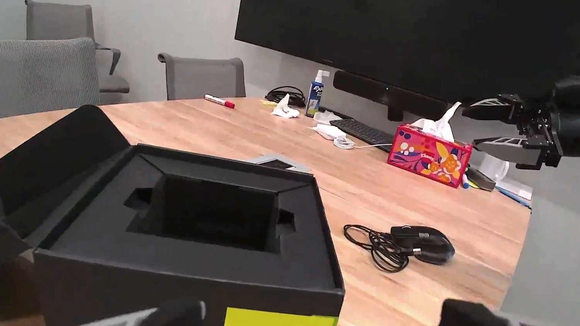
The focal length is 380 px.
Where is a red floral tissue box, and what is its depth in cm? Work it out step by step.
Location: (415, 150)
Edge pixels: (392, 142), (466, 167)
Apparent size = sqrt((466 - 392)^2 + (167 - 142)^2) = 78 px
Real size: about 22.8 cm
Depth = focal length * real size / apparent size = 380 * 22.8 / 78 = 111.1 cm
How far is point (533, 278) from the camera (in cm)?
145.6
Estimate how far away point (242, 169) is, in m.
0.434
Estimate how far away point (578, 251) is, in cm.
134.9
